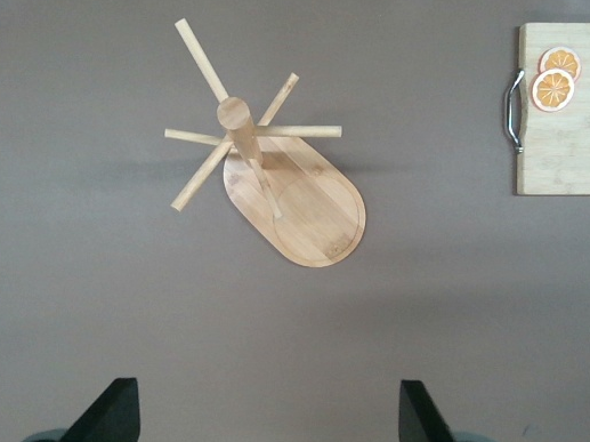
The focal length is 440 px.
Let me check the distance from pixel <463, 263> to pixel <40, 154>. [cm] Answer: That's roughly 61.1 cm.
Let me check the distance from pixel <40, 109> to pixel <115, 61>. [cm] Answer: That's roughly 12.1 cm.
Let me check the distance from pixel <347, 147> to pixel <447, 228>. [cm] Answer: That's roughly 18.5 cm.
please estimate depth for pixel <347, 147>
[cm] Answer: I'd estimate 62.4 cm.
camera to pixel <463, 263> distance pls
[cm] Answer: It's roughly 63.4 cm from the lens.
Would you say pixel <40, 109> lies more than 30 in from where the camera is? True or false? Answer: false
